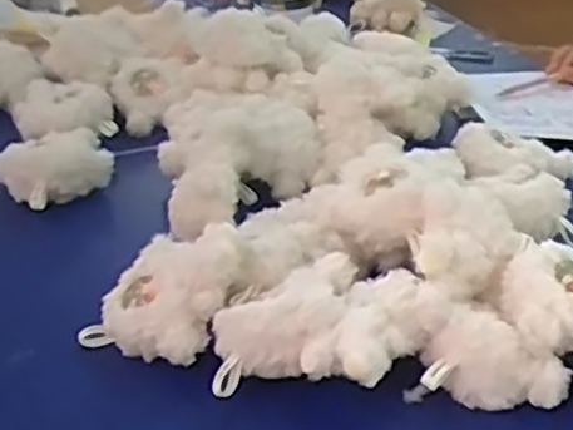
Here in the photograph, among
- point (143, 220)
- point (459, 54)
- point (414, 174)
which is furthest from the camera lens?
point (459, 54)

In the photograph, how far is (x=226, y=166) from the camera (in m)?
0.740

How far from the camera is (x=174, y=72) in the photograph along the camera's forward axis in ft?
3.445

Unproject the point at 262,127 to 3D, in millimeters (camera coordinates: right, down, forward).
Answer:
(-26, -95, 860)

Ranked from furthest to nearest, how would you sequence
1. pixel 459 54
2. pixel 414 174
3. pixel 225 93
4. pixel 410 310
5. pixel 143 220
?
pixel 459 54
pixel 225 93
pixel 143 220
pixel 414 174
pixel 410 310

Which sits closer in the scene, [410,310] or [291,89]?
[410,310]

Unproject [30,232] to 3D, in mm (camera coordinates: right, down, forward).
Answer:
(-256, 18, 789)

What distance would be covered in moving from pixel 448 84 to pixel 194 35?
0.329 meters

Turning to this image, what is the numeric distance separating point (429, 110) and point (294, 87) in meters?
0.170

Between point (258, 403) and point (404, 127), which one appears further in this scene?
point (404, 127)

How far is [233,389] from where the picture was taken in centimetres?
61.2

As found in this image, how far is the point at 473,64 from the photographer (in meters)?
1.213

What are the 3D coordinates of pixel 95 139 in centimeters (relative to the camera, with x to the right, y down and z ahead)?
(-21.8, -8.6, 90.6)

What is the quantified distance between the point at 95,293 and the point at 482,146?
44.6cm

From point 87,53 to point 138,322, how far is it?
1.633ft

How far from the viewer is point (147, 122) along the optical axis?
0.993m

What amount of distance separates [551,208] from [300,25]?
49.0 cm

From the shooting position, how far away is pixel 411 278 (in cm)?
63.1

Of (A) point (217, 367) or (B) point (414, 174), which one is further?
(B) point (414, 174)

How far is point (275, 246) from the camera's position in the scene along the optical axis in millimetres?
688

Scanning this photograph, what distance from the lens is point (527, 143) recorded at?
2.951 ft

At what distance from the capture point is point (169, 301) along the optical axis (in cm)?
63.5

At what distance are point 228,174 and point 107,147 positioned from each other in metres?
0.234
